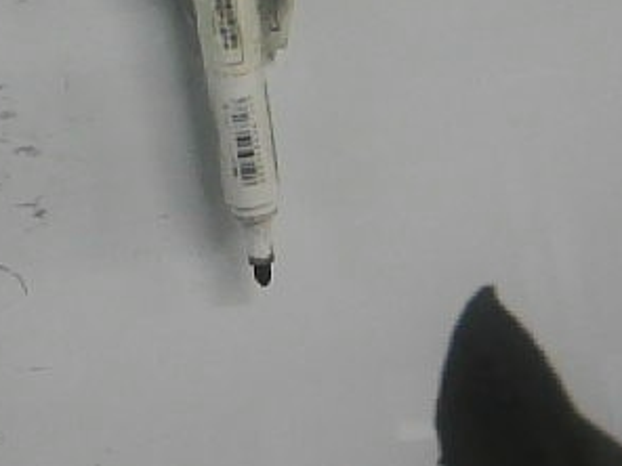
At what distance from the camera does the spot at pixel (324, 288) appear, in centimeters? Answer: 31 centimeters.
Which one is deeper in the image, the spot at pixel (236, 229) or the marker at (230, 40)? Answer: The spot at pixel (236, 229).
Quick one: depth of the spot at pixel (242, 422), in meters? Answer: 0.32 meters.
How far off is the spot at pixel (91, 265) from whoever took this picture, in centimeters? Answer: 29 centimeters.
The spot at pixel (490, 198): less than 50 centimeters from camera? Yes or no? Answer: Yes.
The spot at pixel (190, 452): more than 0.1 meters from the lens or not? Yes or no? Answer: Yes.
